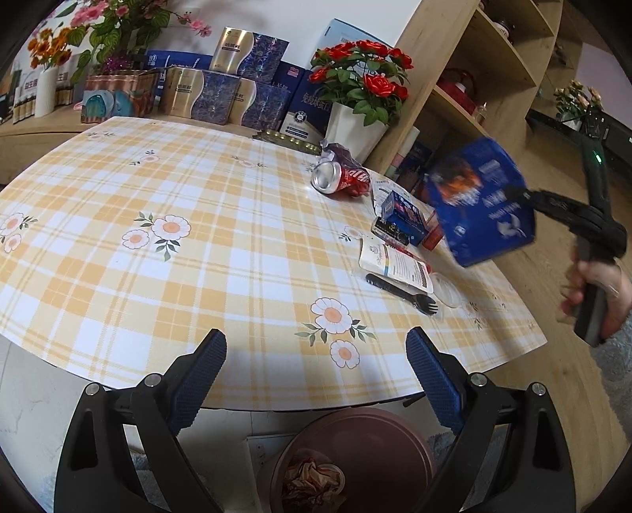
Query: How far away from the viewer does the crushed red can at x=342, y=180 sit? Answer in centimeters.
Result: 37.2
Query: i need the depth for point x=327, y=95
Answer in centimeters.
Result: 56.0
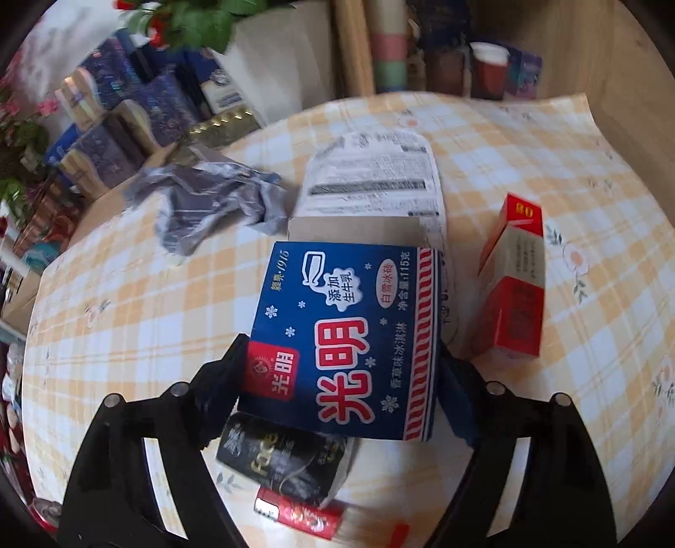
Query: How far away from the viewer does the white printed wrapper at x=371, y=177 sit? Answer in centimeters.
Result: 17.3
Query: i need the depth for the black packet at x=287, y=460
Answer in centimeters.
Result: 9.7
